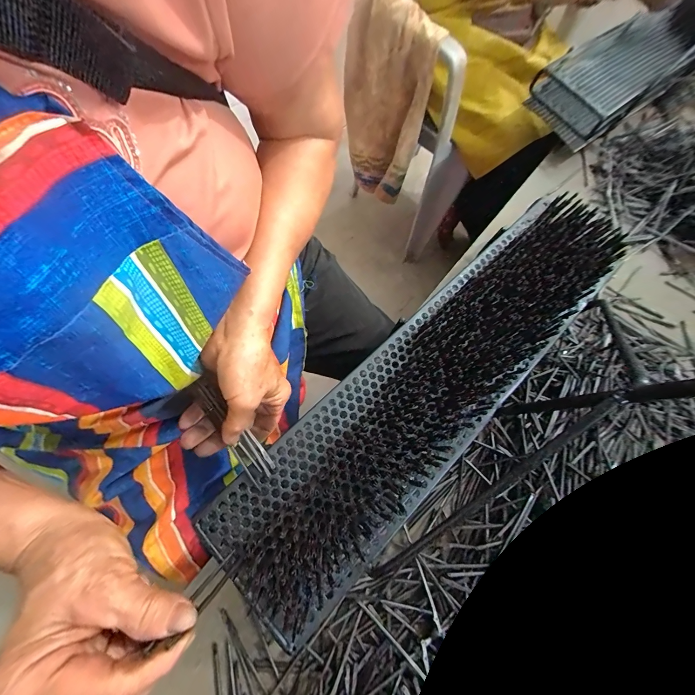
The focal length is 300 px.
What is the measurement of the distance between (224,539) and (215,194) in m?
0.291

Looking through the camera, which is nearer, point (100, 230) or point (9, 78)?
point (9, 78)

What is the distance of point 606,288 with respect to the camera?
0.491 m

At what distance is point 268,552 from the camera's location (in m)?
0.275

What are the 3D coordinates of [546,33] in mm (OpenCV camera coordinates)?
(486, -767, 730)

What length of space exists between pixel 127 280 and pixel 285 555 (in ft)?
0.861

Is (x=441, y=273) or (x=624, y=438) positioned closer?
(x=624, y=438)

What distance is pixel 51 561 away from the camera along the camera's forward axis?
17.4 centimetres

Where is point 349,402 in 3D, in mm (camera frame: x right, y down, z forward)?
(2, 60, 326)

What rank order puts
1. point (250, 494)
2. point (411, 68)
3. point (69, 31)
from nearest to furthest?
point (69, 31) < point (250, 494) < point (411, 68)

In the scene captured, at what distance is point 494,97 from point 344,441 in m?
0.816

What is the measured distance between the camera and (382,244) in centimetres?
110.8

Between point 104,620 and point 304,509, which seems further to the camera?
point 304,509

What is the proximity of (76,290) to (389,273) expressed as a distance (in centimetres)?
104.6

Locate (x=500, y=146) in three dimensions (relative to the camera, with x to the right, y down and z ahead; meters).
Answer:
(0.351, -0.461, 0.685)

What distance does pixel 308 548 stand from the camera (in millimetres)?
279

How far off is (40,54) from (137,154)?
4.6 centimetres

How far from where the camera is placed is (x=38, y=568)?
0.565 feet

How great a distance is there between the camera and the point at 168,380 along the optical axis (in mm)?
244

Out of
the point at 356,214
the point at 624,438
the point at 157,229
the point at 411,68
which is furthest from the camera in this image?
the point at 356,214

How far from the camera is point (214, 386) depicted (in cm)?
28.8

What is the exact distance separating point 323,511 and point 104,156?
30.6 cm

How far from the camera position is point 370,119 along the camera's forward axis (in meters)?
0.753
